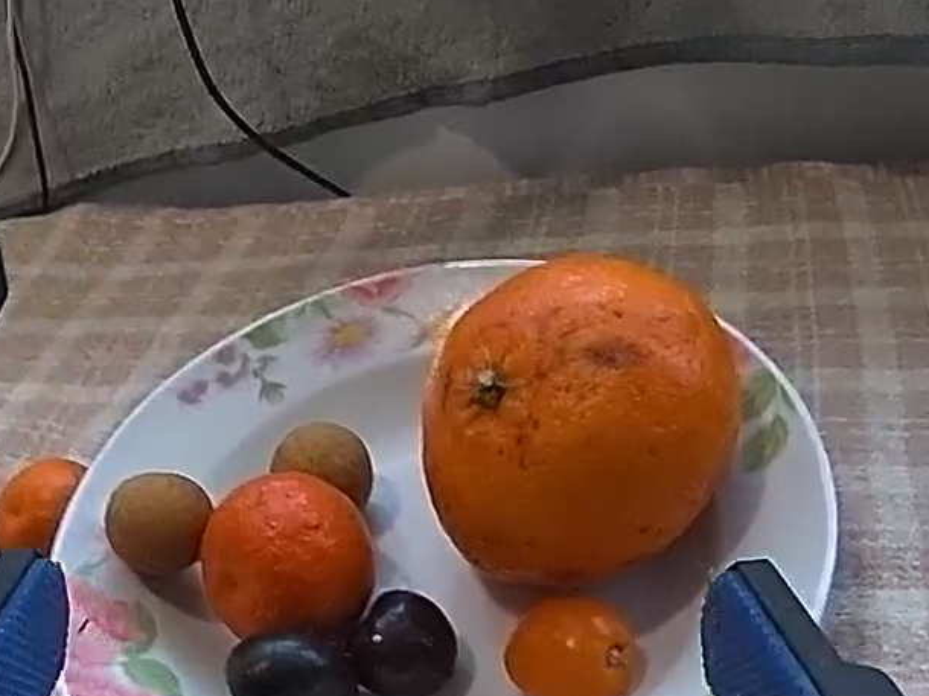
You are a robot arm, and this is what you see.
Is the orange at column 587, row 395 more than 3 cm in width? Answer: Yep.
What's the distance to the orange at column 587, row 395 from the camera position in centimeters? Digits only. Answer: 17
